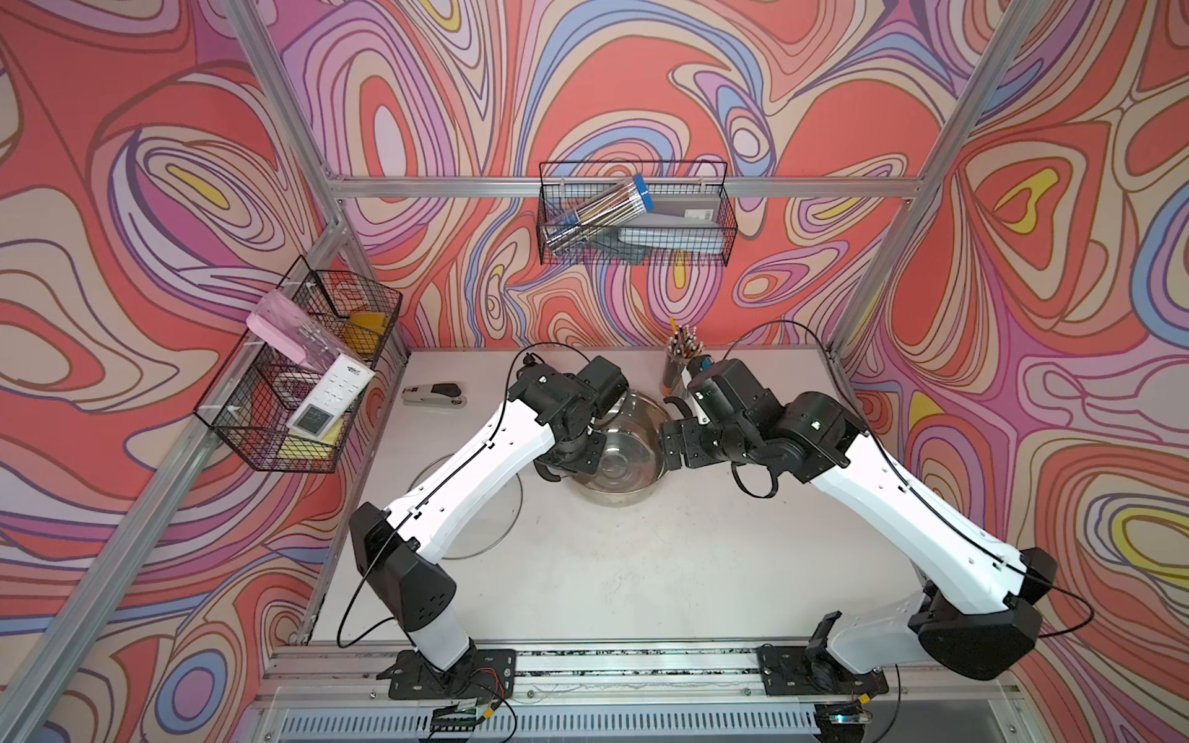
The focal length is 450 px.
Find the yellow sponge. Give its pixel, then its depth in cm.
(364, 329), 79.0 cm
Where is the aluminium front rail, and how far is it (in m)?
(643, 695), 0.737 m
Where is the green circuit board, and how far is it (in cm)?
(452, 717), 73.5 cm
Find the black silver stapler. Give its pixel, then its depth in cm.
(436, 394), 107.6 cm
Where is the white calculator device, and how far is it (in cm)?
(345, 382), 69.3 cm
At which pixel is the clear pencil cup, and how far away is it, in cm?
(684, 343), 100.6 cm
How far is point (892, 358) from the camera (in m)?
1.036
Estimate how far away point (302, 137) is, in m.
0.816
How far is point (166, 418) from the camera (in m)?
0.591
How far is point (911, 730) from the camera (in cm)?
70.2
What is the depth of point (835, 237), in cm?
102.7
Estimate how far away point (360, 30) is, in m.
0.729
